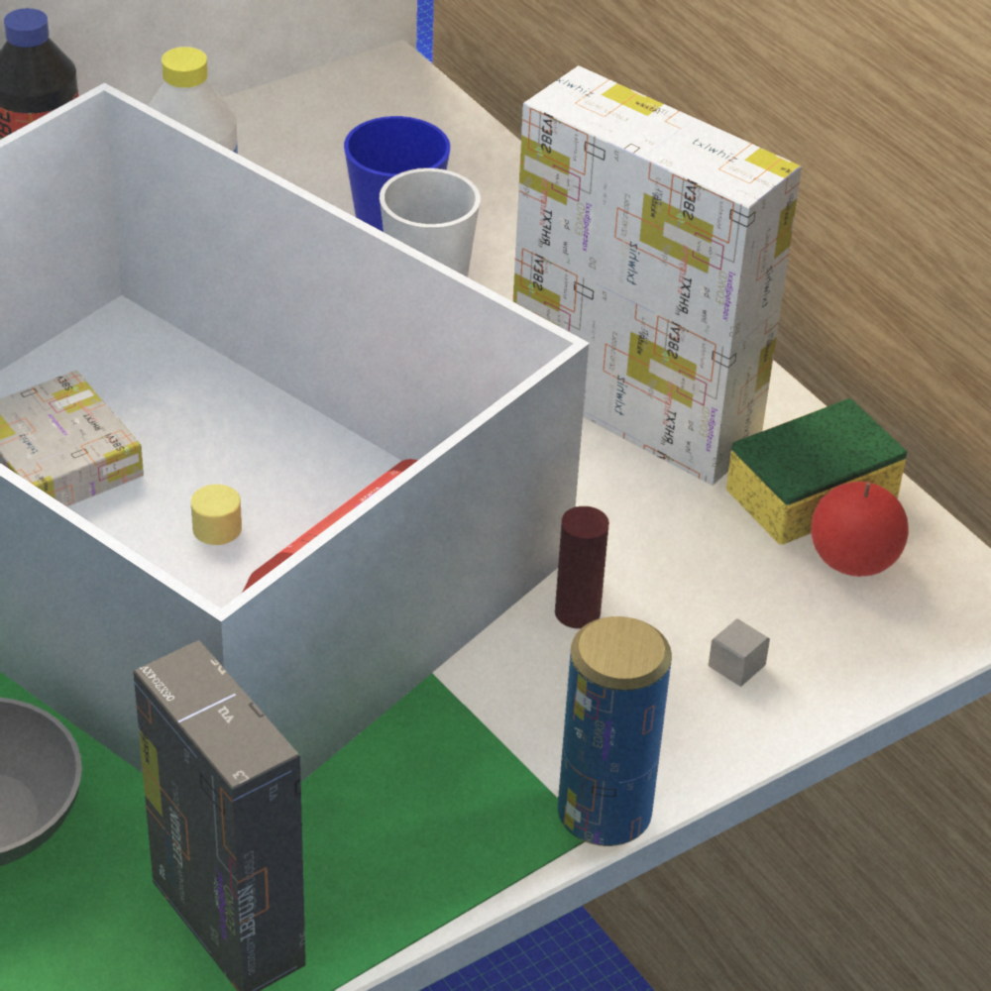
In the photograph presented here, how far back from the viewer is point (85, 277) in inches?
64.04

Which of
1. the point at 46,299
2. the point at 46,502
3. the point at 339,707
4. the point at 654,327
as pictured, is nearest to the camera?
the point at 46,502

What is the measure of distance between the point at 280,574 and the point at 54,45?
0.615 m

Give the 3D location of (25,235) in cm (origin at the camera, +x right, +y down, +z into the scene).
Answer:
(-30.5, -16.9, 155.8)

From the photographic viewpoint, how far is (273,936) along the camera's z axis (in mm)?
1221

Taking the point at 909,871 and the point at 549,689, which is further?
the point at 909,871

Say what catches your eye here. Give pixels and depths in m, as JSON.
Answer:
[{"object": "box", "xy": [66, 440], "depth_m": 1.510}, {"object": "sponge", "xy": [811, 466], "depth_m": 1.505}]

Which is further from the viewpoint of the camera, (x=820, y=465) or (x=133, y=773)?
(x=820, y=465)

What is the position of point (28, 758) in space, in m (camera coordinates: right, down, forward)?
(-0.261, 0.147, 1.339)

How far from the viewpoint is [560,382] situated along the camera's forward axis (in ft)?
4.505

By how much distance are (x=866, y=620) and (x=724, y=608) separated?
86 millimetres

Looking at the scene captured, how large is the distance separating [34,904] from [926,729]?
0.714m

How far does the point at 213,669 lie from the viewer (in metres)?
1.183

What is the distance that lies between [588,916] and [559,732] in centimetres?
99.3

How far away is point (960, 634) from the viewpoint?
145.8 cm

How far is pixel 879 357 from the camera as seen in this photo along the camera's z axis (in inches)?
63.49

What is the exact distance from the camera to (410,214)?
1.641 metres

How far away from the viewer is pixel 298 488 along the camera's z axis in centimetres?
152.6
